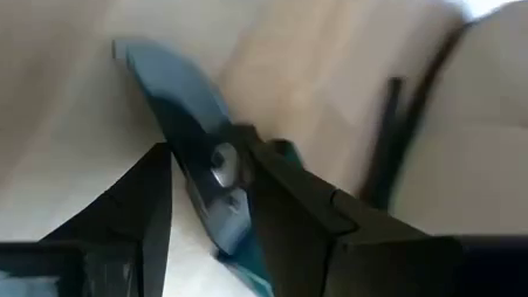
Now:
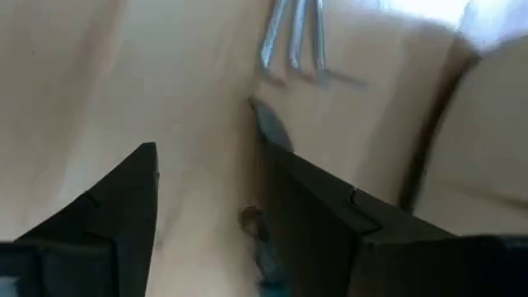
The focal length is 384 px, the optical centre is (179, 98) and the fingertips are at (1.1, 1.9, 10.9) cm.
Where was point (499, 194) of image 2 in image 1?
[514, 118]
